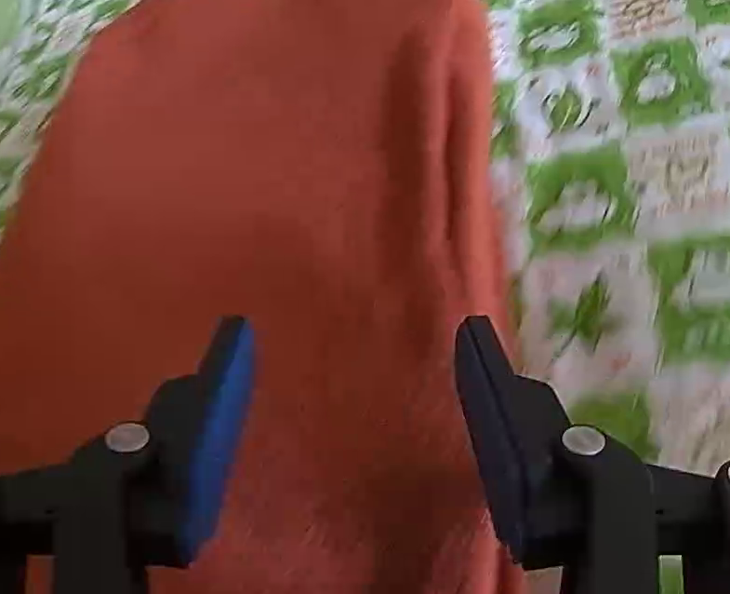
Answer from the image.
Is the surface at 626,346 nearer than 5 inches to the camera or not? No.
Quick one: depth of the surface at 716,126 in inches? 6.8
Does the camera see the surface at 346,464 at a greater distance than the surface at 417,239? No.
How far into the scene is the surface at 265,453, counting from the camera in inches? 6.1
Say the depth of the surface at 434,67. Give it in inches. 7.5
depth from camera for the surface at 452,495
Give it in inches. 5.1
